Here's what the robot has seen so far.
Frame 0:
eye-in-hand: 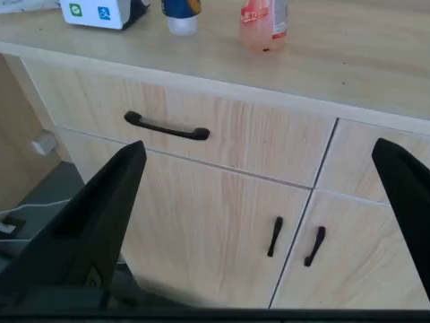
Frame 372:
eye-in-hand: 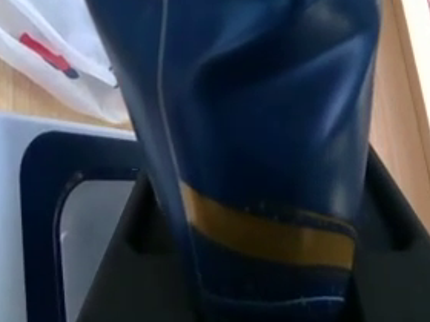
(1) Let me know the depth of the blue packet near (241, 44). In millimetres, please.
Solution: 49 mm, roughly.
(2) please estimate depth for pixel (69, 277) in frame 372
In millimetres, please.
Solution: It's roughly 114 mm from the lens.
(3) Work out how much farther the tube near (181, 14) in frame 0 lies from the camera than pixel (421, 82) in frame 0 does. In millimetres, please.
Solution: The tube near (181, 14) in frame 0 is 67 mm farther back.
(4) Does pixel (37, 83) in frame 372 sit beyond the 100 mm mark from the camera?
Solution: yep
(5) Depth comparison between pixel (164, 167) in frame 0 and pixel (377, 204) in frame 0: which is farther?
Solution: Pixel (164, 167) in frame 0 lies farther out.
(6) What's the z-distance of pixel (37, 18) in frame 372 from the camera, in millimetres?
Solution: That's 180 mm.
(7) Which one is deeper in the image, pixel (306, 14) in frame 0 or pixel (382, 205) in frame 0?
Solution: I'd go with pixel (306, 14) in frame 0.
